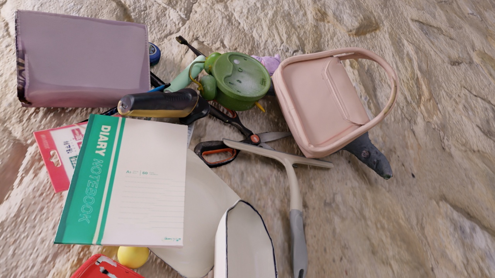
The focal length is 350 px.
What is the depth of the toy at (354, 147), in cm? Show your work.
Opposite edges: (271, 84), (390, 166)
Actual span across the view ≈ 30.7 cm
Span in the image = √((390 − 271)² + (166 − 84)²) = 145 px
Depth = focal length × actual span / span in the image = 350 × 30.7 / 145 = 74.1 cm
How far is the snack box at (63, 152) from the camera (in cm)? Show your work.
Opposite edges: (60, 126), (60, 192)
Actual span across the view ≈ 9.6 cm
Span in the image = 192 − 126 = 66 px
Depth = focal length × actual span / span in the image = 350 × 9.6 / 66 = 50.9 cm
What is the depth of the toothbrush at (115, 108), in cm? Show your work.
Opposite edges: (82, 122), (169, 83)
Actual span across the view ≈ 15.2 cm
Span in the image = √((169 − 82)² + (122 − 83)²) = 95 px
Depth = focal length × actual span / span in the image = 350 × 15.2 / 95 = 56.0 cm
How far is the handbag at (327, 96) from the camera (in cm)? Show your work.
Opposite edges: (274, 89), (398, 89)
Actual span across the view ≈ 24.0 cm
Span in the image = 398 − 274 = 124 px
Depth = focal length × actual span / span in the image = 350 × 24.0 / 124 = 67.7 cm
